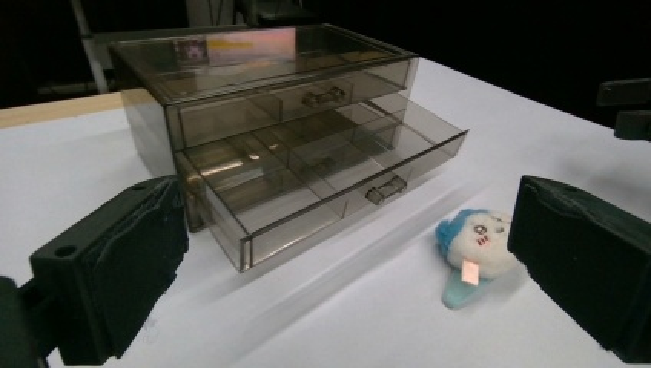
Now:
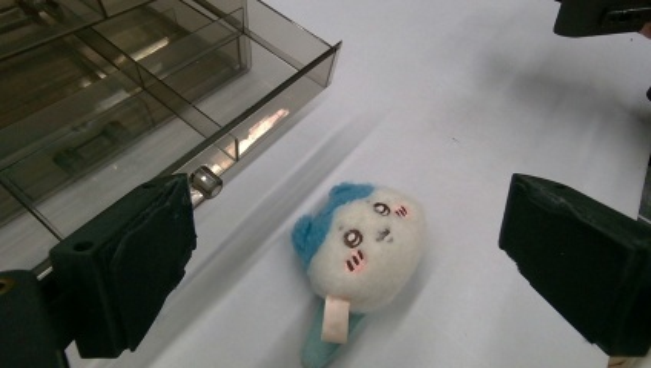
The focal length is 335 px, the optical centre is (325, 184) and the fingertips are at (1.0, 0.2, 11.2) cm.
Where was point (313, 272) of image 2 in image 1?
[454, 246]
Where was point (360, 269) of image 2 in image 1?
[486, 245]
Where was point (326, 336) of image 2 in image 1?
[465, 279]
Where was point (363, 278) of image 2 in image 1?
[489, 250]
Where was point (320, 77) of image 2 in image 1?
[449, 150]
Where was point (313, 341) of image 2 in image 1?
[452, 290]
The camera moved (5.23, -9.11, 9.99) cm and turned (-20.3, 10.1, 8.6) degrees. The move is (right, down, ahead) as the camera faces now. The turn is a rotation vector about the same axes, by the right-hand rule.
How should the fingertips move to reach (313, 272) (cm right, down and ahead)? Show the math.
In image 1: (454, 246)
Lens distortion: small
Corrected for the turn = (454, 246) rotated by (20.3, -10.1, -8.6) degrees = (389, 111)
Disparity in y = 111 - 272 = -161 px
Pixels from centre = 111 - 184 = -73 px
Depth = (focal length · move down - pixels from centre · move ahead) / disparity = (335 · (-9.11) - (-73) · 9.99) / (-161) = (-3051.85 - (-729.27)) / (-161) = -2322.58 / (-161) = 14.4 cm
Right of the camera = (x - centre x) · depth / focal length = (313 - 325) · 14.4 / 335 = -0.5 cm
Down from the camera = (y - centre y) · depth / focal length = (272 - 184) · 14.4 / 335 = 3.8 cm
From the fingertips = (right, down, depth) - fingertips = (-0.5, 3.8, 14.4) - (1.0, 0.2, 11.2) = (-1.5, 3.6, 3.2) cm
Between the fingers? no
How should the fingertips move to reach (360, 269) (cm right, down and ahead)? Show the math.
In image 1: (486, 245)
Lens distortion: small
Corrected for the turn = (486, 245) rotated by (20.3, -10.1, -8.6) degrees = (417, 106)
Disparity in y = 106 - 269 = -163 px
Pixels from centre = 106 - 184 = -78 px
Depth = (focal length · move down - pixels from centre · move ahead) / disparity = (335 · (-9.11) - (-78) · 9.99) / (-163) = (-3051.85 - (-779.22)) / (-163) = -2272.63 / (-163) = 13.9 cm
Right of the camera = (x - centre x) · depth / focal length = (360 - 325) · 13.9 / 335 = 1.5 cm
Down from the camera = (y - centre y) · depth / focal length = (269 - 184) · 13.9 / 335 = 3.5 cm
From the fingertips = (right, down, depth) - fingertips = (1.5, 3.5, 13.9) - (1.0, 0.2, 11.2) = (0.5, 3.3, 2.7) cm
Between the fingers? no
